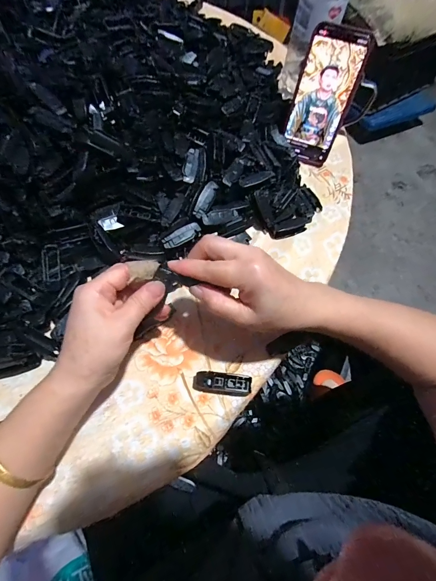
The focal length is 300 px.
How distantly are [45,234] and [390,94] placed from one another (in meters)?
1.637

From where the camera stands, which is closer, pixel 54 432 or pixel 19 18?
pixel 54 432

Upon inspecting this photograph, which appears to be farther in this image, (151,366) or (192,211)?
(192,211)

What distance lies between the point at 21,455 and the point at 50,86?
365mm

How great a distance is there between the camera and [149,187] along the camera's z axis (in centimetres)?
36.8

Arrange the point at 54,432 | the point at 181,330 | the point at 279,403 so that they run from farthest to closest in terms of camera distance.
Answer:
the point at 279,403 → the point at 181,330 → the point at 54,432

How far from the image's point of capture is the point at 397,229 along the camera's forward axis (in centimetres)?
136.4

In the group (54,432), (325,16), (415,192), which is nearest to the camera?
(54,432)

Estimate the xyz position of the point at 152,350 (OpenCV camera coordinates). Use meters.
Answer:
(-0.072, 0.065, 0.330)

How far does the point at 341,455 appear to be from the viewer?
392 millimetres

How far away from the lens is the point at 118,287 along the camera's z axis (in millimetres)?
260

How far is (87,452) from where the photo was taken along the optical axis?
28.1cm

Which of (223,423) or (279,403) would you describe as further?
(279,403)

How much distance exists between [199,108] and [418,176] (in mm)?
1496

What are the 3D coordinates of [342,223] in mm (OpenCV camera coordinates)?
(172, -93, 417)

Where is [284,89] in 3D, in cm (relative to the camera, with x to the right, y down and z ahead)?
(11.5, -34.8, 52.0)

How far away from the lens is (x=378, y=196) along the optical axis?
147.9cm

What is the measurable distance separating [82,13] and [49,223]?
0.419 metres

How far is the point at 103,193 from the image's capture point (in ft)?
1.173

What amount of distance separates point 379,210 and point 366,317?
1.407m

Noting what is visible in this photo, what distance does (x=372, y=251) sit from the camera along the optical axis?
1.329m

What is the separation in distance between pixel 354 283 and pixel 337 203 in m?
0.914

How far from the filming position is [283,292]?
0.243 metres
